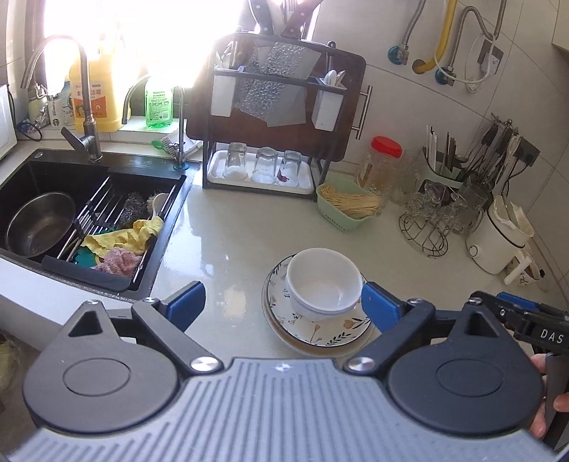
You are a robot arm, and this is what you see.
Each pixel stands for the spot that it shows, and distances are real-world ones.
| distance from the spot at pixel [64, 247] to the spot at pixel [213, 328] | 398 millimeters |
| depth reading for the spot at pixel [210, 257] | 486 millimeters |
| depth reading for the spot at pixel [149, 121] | 706 millimeters |
